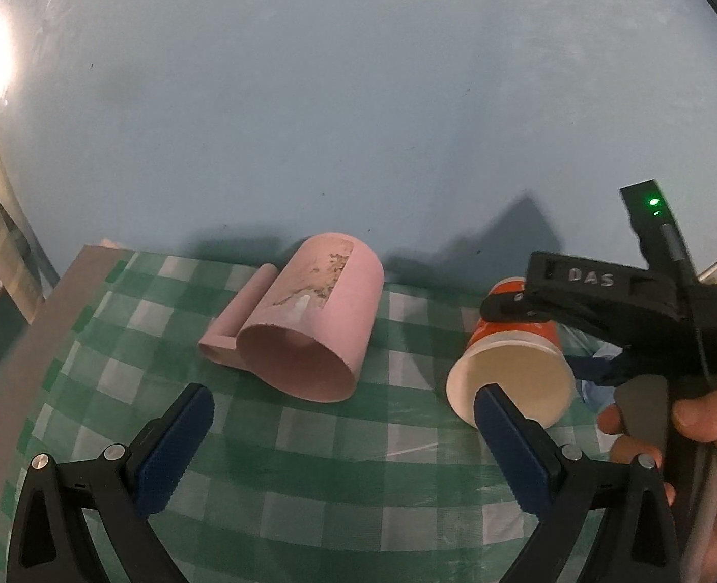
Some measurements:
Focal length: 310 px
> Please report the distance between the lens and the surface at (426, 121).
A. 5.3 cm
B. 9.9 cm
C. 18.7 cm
C.
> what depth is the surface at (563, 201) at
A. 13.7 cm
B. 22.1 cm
B.
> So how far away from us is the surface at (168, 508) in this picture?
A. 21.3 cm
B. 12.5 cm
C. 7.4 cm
B.
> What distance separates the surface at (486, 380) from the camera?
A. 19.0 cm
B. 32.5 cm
A.
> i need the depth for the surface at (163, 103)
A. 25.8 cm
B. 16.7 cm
B.
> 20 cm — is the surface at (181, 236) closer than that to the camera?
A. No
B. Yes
A.
